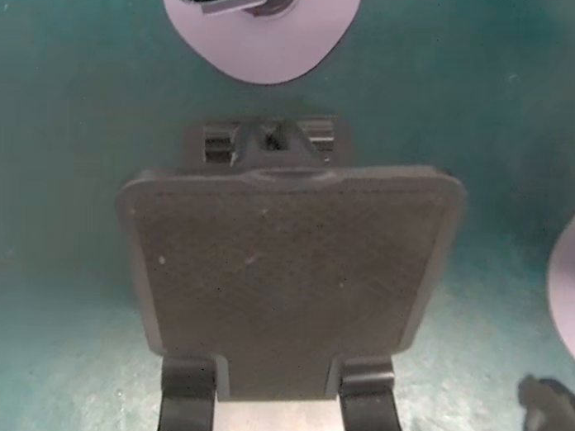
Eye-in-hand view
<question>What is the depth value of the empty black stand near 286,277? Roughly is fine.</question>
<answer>13 centimeters</answer>
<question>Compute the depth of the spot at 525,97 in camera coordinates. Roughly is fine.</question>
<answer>24 centimeters</answer>
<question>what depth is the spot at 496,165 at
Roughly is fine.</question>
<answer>24 centimeters</answer>
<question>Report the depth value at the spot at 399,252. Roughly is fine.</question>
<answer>12 centimeters</answer>
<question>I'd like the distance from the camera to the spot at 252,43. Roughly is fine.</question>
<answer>23 centimeters</answer>
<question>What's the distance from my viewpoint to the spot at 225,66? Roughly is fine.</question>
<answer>23 centimeters</answer>
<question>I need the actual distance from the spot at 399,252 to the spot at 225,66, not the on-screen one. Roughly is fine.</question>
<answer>13 centimeters</answer>
